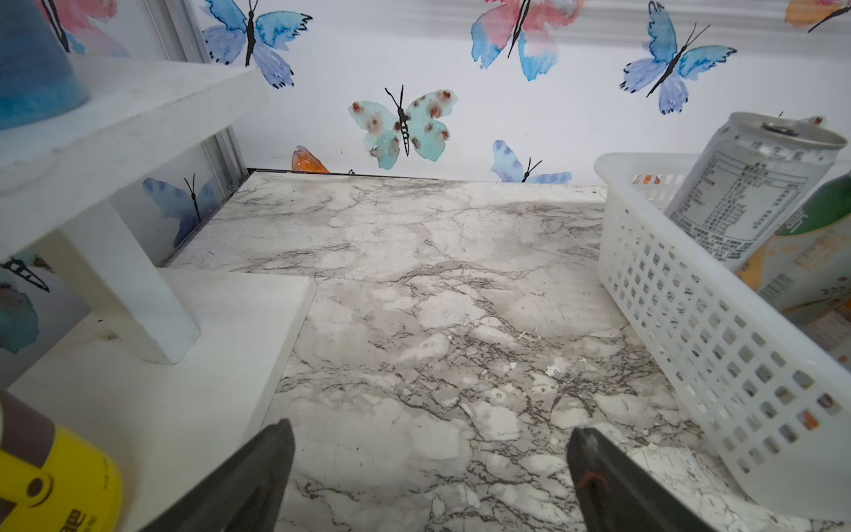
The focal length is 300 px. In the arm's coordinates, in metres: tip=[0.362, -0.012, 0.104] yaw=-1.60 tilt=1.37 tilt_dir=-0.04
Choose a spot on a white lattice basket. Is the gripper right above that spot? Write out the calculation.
White lattice basket: pixel (763, 389)
Going straight down, the gripper lands at: (421, 528)
Error right in the picture ≈ 0.155 m
Error up in the picture ≈ 0.032 m
Picture right, in the arm's axes = (cos(yaw), sin(yaw)) = (cos(-1.60), sin(-1.60)) = (-0.029, -1.000)
Picture up, in the arm's axes = (-sin(yaw), cos(yaw)) = (1.000, -0.029)
Move = error right × picture right + error up × picture up = 0.155 × (-0.029, -1.000) + 0.032 × (1.000, -0.029) = (0.028, -0.156) m
Goal = tip + move = (0.362, -0.012) + (0.028, -0.156) = (0.390, -0.168) m
Distance to move = √(0.028² + (-0.156)²) = 0.158 m
Lined up (within 0.02 m)? 0.158 ≥ 0.02, so no
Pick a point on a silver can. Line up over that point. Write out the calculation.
Silver can: pixel (767, 158)
Going straight down, the gripper lands at: (421, 528)
Error right in the picture ≈ 0.186 m
Error up in the picture ≈ 0.123 m
Picture right, in the arm's axes = (cos(yaw), sin(yaw)) = (cos(-1.60), sin(-1.60)) = (-0.029, -1.000)
Picture up, in the arm's axes = (-sin(yaw), cos(yaw)) = (1.000, -0.029)
Move = error right × picture right + error up × picture up = 0.186 × (-0.029, -1.000) + 0.123 × (1.000, -0.029) = (0.118, -0.190) m
Goal = tip + move = (0.362, -0.012) + (0.118, -0.190) = (0.480, -0.202) m
Distance to move = √(0.118² + (-0.190)²) = 0.224 m
Already lined up (within 0.02 m)? 0.224 ≥ 0.02, so no
